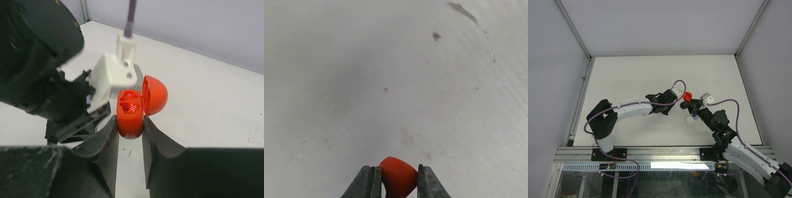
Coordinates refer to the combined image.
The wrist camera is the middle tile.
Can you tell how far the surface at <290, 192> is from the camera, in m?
about 0.204 m
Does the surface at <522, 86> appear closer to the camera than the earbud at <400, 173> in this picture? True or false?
false
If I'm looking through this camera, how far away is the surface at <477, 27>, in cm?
about 17.7 cm
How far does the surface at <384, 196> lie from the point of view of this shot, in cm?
about 14.2 cm
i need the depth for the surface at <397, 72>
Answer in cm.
about 18.5 cm
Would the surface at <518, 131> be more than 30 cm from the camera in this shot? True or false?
false
